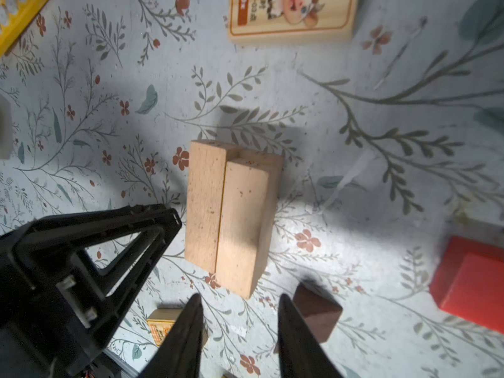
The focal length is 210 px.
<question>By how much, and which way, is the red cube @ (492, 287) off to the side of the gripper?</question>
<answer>Roughly 0.101m right.</answer>
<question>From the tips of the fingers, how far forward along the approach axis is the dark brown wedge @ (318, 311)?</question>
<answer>Close to 0.018m.</answer>
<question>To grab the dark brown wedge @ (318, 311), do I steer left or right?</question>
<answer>For the dark brown wedge @ (318, 311), it's right.</answer>
